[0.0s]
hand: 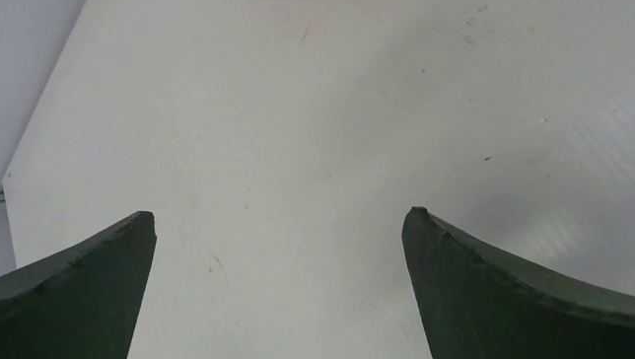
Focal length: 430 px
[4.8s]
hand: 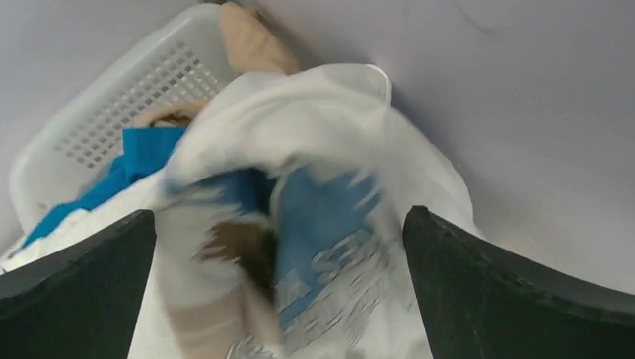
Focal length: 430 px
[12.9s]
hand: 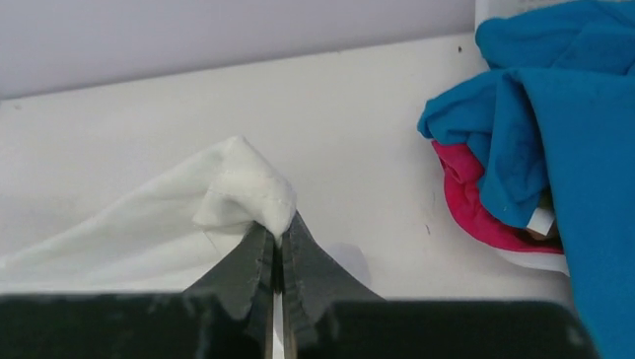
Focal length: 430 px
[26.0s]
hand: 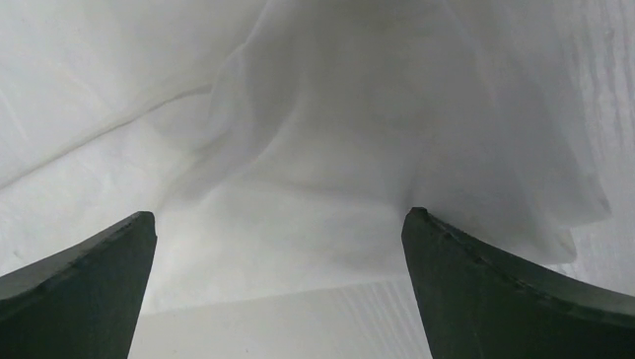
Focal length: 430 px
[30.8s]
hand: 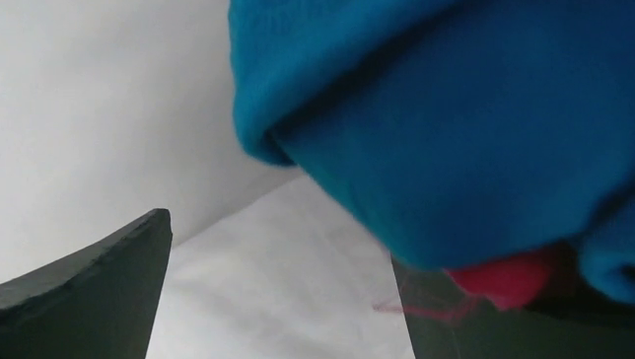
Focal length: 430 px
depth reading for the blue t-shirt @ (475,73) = 2.7 in
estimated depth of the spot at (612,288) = 2.7 in
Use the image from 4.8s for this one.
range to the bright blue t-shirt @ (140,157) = 11.4 in
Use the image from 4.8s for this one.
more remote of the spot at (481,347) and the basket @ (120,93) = the basket @ (120,93)
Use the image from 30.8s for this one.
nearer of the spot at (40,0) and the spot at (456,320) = the spot at (456,320)
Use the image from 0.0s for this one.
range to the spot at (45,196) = 27.4 in
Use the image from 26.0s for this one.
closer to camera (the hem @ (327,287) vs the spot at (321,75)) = the spot at (321,75)
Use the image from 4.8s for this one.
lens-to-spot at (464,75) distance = 6.9 in
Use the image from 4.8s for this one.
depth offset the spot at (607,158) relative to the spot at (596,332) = 3.3 in
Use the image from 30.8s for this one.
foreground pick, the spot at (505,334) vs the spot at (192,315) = the spot at (505,334)
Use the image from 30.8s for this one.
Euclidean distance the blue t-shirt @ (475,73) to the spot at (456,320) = 2.1 in
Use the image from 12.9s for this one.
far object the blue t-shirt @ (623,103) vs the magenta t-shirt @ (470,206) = the magenta t-shirt
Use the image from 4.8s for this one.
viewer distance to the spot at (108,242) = 4.2 in
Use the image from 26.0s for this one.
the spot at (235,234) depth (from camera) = 7.7 in
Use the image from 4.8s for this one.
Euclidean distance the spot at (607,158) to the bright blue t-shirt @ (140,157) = 10.3 in
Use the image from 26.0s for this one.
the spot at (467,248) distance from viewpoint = 4.2 in
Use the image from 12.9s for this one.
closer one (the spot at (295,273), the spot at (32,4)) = the spot at (295,273)
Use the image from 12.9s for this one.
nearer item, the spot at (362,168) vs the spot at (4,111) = the spot at (362,168)
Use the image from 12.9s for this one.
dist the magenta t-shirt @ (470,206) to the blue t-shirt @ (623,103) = 5.4 in
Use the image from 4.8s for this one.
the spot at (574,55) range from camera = 5.0 in
